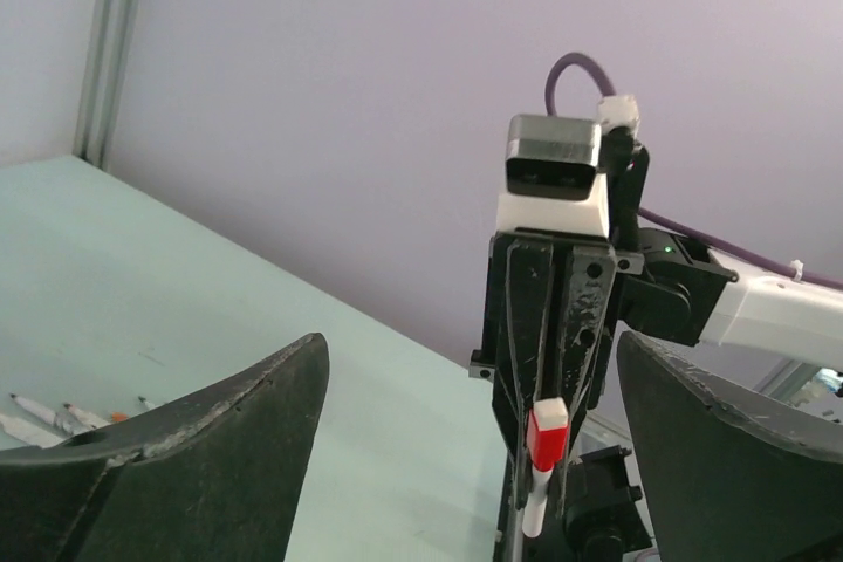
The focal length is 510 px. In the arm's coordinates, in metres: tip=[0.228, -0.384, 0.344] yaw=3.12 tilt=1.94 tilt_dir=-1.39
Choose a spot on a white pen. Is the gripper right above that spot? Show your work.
White pen: pixel (31, 433)
Where the gripper would land: below the image
Error right in the image: about -0.211 m
Error up in the image: about 0.159 m
Image right, in the arm's axes = (cos(yaw), sin(yaw)) = (cos(3.12), sin(3.12)) = (-1.000, 0.022)
Image up, in the arm's axes = (-sin(yaw), cos(yaw)) = (-0.022, -1.000)
Move = error right * image right + error up * image up = -0.211 * (-1.000, 0.022) + 0.159 * (-0.022, -1.000) = (0.208, -0.164) m
New position = tip + move = (0.228, -0.384) + (0.208, -0.164) = (0.436, -0.548) m
Length of the move = sqrt(0.208^2 + (-0.164)^2) = 0.265 m
Lined up (within 0.02 m)? 0.265 >= 0.02, so no
